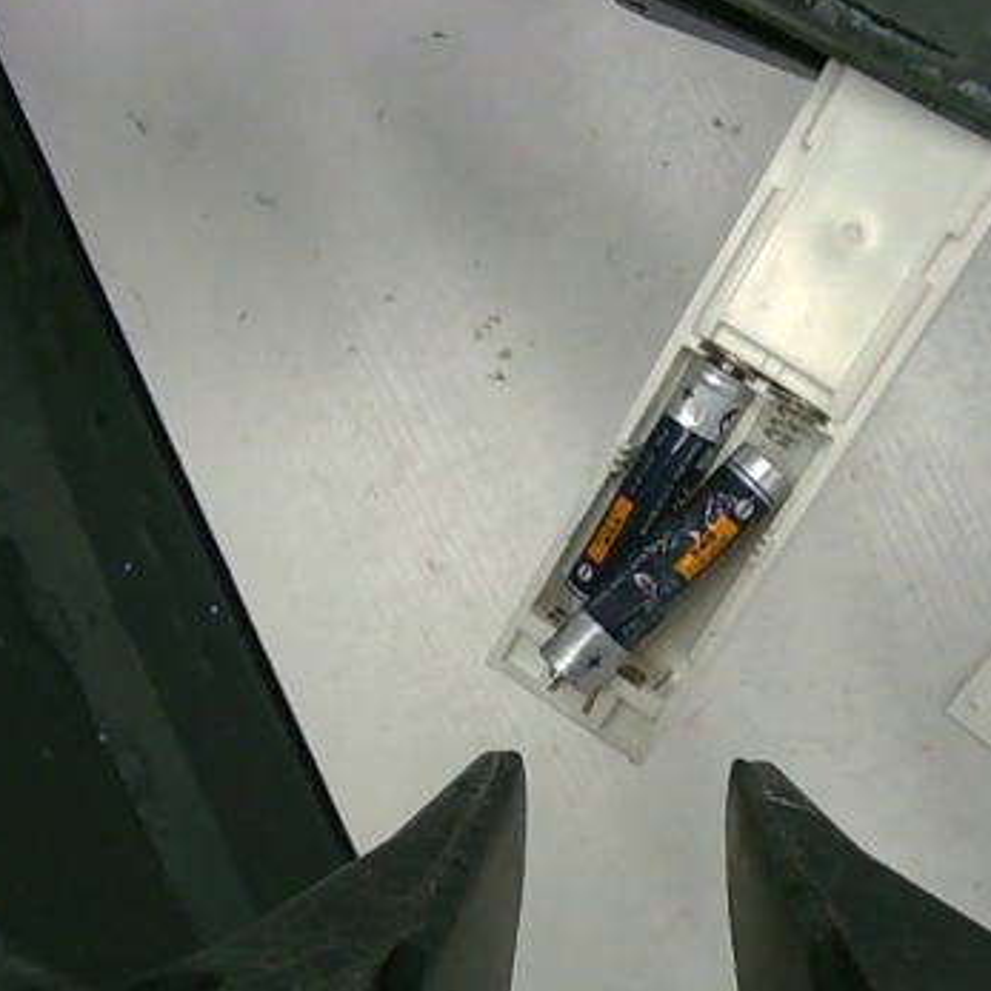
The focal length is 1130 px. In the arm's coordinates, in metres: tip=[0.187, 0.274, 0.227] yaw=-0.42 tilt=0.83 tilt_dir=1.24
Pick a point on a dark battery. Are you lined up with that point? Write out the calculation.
Dark battery: pixel (709, 404)
Going straight down, the gripper lands at: (635, 762)
Error right in the picture ≈ 0.011 m
Error up in the picture ≈ 0.051 m
Picture right, in the arm's axes = (cos(yaw), sin(yaw)) = (cos(-0.42), sin(-0.42)) = (0.913, -0.408)
Picture up, in the arm's axes = (-sin(yaw), cos(yaw)) = (0.408, 0.913)
Move = error right · picture right + error up · picture up = 0.011 · (0.913, -0.408) + 0.051 · (0.408, 0.913) = (0.031, 0.042) m
Goal = tip + move = (0.187, 0.274) + (0.031, 0.042) = (0.218, 0.316) m
Distance to move = √(0.031² + 0.042²) = 0.052 m
Lined up (within 0.02 m)? 0.052 ≥ 0.02, so no
